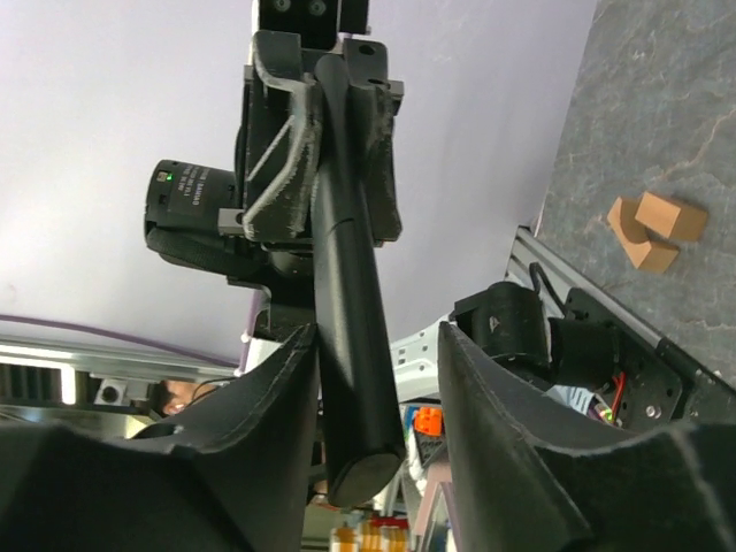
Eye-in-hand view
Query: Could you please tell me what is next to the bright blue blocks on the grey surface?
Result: The blocks are tan, not blue.
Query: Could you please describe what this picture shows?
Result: A robot's gripper holds a long black cylindrical object near another gripper, with white and black robot arm parts, a grey surface and small wooden blocks in view.
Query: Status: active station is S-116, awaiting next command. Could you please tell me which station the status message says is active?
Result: The active station is S-116.
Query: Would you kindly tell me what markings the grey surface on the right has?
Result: It has irregular, crack-like veins running across it.
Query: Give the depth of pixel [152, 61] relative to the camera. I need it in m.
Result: 0.634 meters.
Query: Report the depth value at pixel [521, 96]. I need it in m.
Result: 0.659 meters.
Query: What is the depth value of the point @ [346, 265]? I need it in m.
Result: 0.127 meters.
